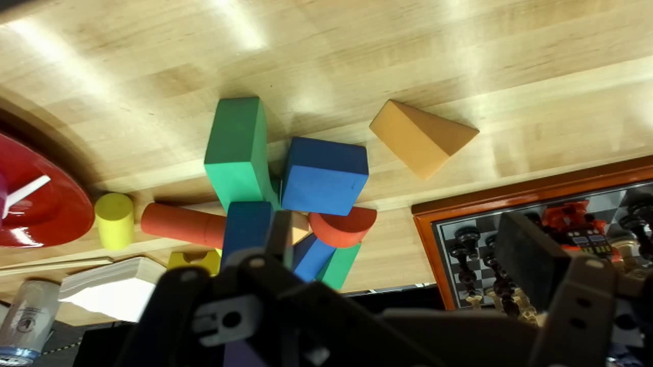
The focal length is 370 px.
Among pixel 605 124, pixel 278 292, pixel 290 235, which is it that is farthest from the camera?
pixel 605 124

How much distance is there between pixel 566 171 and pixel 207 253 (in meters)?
0.479

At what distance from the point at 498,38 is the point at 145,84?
11.16 inches

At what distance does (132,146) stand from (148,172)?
0.040 m

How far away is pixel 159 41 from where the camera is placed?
11.04 inches

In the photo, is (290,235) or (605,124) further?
(605,124)

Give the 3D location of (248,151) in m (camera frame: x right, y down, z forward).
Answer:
(-0.060, -0.024, 0.285)

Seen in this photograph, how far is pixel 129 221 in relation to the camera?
0.435 metres

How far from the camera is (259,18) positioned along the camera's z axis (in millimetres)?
268

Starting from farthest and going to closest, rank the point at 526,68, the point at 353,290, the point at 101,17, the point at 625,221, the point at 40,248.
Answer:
the point at 353,290 → the point at 40,248 → the point at 625,221 → the point at 526,68 → the point at 101,17

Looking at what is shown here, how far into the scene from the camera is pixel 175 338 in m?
0.083

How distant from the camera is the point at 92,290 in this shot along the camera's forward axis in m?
0.572

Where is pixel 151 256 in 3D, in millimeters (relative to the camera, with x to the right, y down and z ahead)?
(-264, 110, 562)

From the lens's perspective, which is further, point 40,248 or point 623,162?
point 40,248

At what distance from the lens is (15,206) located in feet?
1.429

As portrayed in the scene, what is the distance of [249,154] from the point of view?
0.283 meters

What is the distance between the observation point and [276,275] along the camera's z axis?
10.8cm

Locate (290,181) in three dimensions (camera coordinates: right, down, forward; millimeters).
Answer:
(-35, -2, 361)

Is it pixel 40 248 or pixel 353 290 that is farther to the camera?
pixel 353 290

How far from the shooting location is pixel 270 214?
1.030ft

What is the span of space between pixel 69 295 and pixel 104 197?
26.8 cm

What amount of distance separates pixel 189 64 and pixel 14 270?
53.2 cm

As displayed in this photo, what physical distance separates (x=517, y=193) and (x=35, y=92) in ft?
1.587
